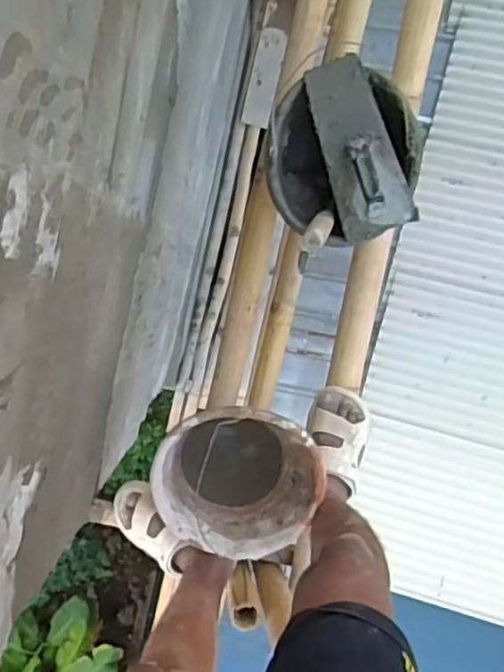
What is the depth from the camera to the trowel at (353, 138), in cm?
107.4
